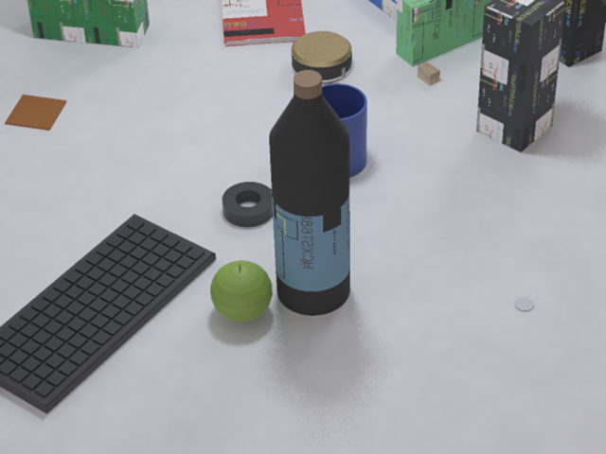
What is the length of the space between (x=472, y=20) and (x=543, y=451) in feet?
2.478

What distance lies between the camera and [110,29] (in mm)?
2159

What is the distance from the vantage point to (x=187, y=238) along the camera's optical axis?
1.865 metres

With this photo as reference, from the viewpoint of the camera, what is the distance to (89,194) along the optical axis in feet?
6.341

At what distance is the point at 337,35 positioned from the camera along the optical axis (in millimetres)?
2122

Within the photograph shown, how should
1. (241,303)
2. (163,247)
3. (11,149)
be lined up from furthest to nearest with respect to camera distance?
(11,149) → (163,247) → (241,303)

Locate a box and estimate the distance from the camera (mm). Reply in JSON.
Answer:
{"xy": [519, 69], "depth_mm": 1893}

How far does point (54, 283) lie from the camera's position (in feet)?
5.877

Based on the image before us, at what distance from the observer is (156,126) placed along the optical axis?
2.035 m

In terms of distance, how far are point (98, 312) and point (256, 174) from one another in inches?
12.47

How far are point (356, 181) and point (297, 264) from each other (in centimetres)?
26.3

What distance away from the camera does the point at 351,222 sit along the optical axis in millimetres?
1879

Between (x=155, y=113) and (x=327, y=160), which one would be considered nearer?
(x=327, y=160)

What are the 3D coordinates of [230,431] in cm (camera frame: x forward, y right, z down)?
(163.2, -7.9, 22.2)

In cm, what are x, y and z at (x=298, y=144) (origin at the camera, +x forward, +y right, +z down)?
(160.1, -0.5, -8.8)

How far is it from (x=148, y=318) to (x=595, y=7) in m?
0.778

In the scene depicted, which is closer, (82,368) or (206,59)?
(82,368)

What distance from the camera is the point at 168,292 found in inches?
69.87

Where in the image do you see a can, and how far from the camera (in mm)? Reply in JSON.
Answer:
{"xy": [322, 55], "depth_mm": 2087}
